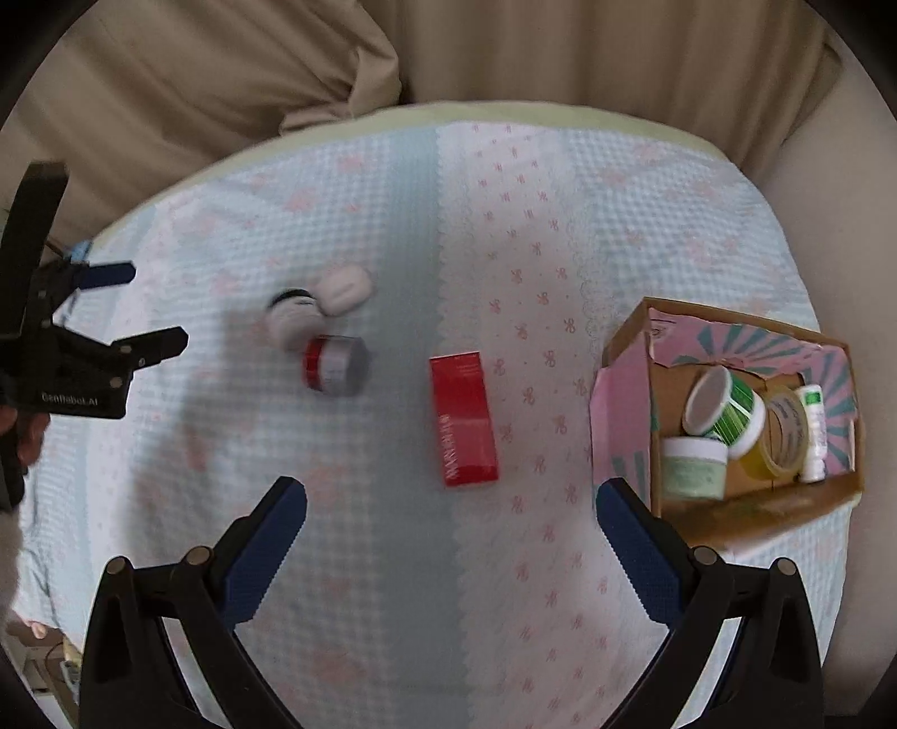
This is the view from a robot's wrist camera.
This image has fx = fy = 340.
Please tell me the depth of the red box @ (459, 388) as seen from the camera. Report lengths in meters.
I'd estimate 0.258 meters.

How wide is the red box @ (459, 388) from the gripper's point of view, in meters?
0.039 meters wide.

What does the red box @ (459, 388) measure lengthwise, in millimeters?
close to 98 millimeters

